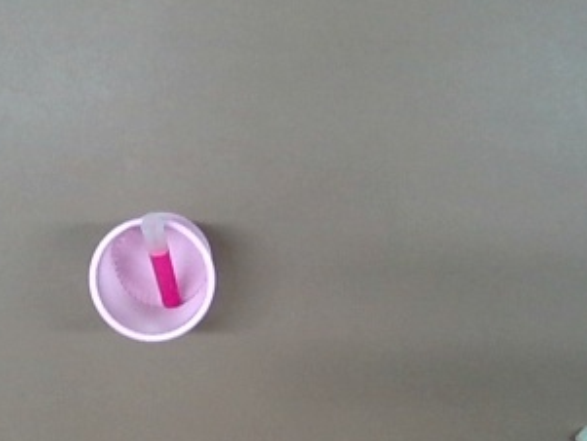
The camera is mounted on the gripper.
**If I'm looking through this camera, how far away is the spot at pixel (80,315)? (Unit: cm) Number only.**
62.5

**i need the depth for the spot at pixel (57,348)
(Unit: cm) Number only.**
62.6

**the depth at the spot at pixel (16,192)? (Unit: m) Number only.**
0.613

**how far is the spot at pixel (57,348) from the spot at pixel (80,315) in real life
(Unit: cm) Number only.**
3.6

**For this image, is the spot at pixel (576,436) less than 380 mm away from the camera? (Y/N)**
N.

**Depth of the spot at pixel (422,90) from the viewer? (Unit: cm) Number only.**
63.4

